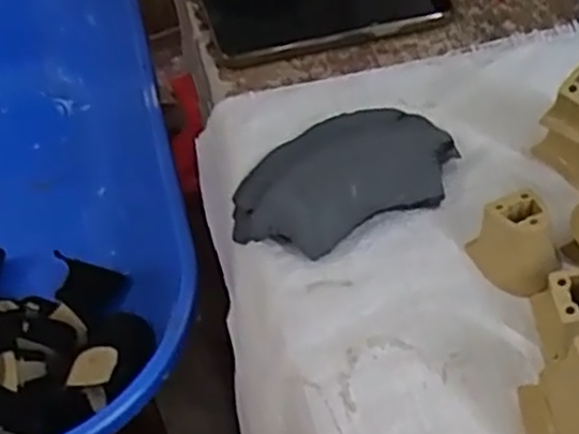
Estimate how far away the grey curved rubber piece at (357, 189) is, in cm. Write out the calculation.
Edges: (232, 235), (452, 138)
Real span ≈ 13.6 cm
Apparent span = √((452 − 232)² + (235 − 138)²) = 240 px
Focal length ≈ 760 px
Depth = focal length × real span / apparent span = 760 × 13.6 / 240 = 43.1 cm
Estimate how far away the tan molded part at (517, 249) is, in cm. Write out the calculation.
Edges: (489, 202), (535, 294)
Real span ≈ 5.3 cm
Apparent span = √((535 − 489)² + (294 − 202)²) = 103 px
Depth = focal length × real span / apparent span = 760 × 5.3 / 103 = 39.1 cm
